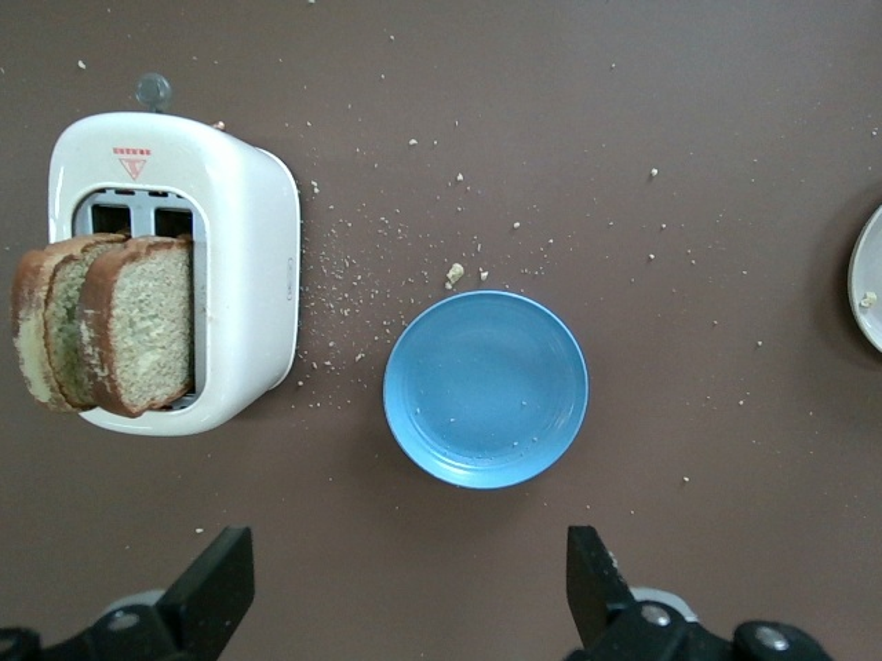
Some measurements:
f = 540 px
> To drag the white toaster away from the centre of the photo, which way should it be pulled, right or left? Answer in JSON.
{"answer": "left"}
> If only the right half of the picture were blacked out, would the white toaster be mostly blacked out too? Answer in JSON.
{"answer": "no"}
